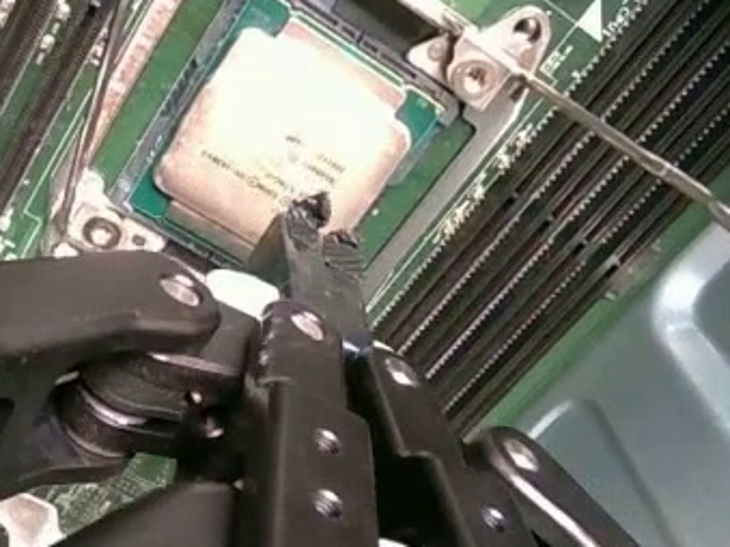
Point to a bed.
Bed not found
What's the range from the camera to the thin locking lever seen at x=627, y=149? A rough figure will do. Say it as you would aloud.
Fourteen centimetres
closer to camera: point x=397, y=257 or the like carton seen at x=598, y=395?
Not found
